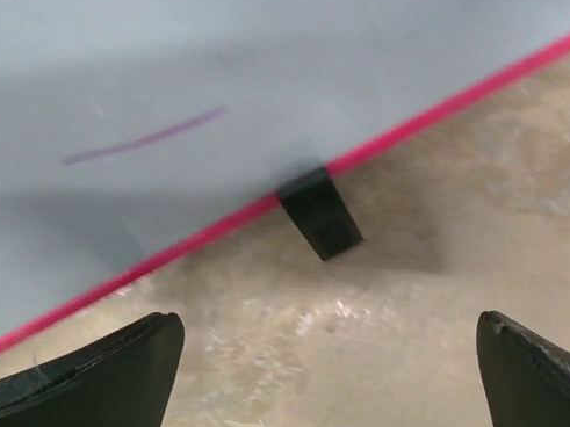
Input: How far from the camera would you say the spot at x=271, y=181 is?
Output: 11.7 cm
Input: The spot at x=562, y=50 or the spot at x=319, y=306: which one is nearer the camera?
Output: the spot at x=562, y=50
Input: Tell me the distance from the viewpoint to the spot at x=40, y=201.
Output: 10.0 cm
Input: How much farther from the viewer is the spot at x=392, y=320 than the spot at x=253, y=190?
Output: 4.8 cm
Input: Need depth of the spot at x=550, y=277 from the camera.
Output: 16.1 cm
